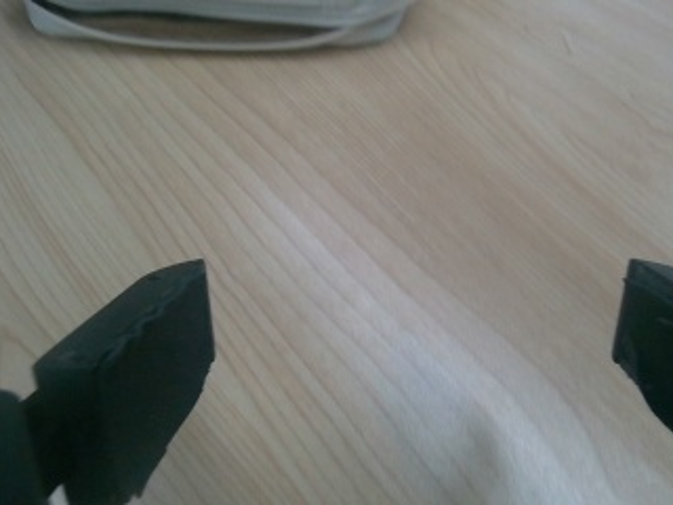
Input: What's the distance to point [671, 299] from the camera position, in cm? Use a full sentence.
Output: In camera coordinates, point [671, 299] has a depth of 7.2 cm.
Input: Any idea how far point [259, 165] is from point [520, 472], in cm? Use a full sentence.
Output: The 3D distance between point [259, 165] and point [520, 472] comes to 15.6 cm.
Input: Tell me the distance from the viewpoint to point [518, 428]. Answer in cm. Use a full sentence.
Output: From where the picture was taken, point [518, 428] is about 14.4 cm away.
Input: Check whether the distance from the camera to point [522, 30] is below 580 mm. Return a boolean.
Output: True
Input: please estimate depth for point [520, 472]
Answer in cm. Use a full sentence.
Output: From where the picture was taken, point [520, 472] is about 13.8 cm away.
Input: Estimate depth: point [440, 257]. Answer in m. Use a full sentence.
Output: The distance between the lens and point [440, 257] is 0.177 m.
